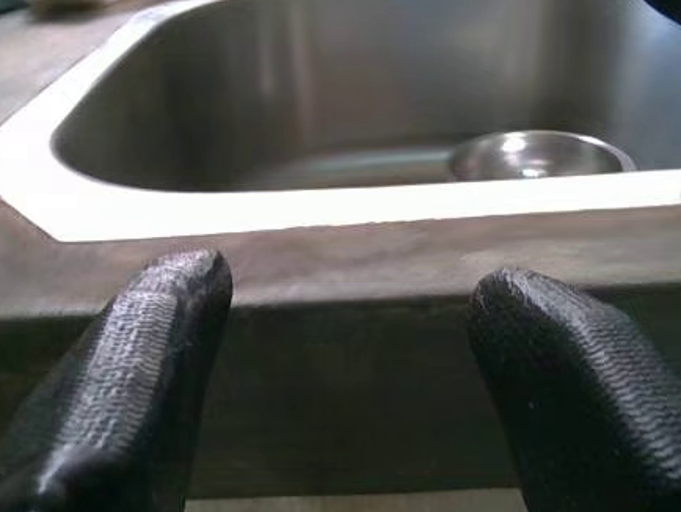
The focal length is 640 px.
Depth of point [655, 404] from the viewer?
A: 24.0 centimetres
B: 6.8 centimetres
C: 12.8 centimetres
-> B: 6.8 centimetres
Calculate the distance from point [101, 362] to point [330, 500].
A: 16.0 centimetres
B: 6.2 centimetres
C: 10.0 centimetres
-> A: 16.0 centimetres
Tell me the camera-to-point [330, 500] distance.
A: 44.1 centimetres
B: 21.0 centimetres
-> B: 21.0 centimetres
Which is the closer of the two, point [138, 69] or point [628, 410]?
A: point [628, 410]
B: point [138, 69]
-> A: point [628, 410]
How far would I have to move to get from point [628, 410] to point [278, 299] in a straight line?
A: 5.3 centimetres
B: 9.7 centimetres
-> B: 9.7 centimetres
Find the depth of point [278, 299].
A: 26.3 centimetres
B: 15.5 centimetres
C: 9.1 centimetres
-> B: 15.5 centimetres
